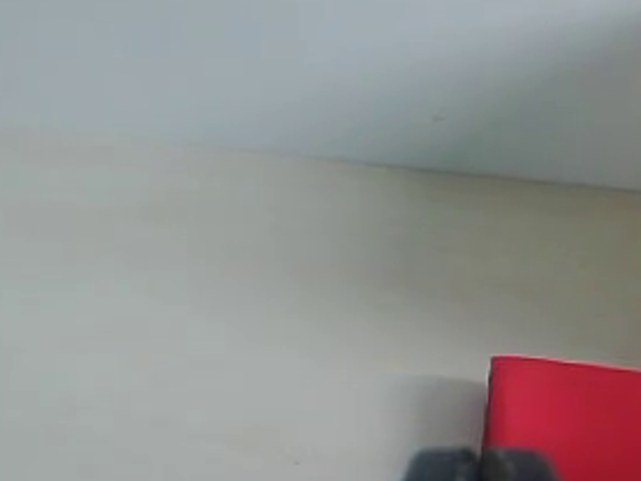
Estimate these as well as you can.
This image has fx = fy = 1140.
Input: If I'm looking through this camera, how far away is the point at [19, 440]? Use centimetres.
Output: 46.3 centimeters.
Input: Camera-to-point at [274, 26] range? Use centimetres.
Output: 67.7 centimeters.
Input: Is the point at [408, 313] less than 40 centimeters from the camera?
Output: Nope.
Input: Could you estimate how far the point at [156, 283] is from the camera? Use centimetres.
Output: 57.3 centimeters.
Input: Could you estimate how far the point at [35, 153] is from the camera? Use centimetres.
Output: 70.4 centimeters.
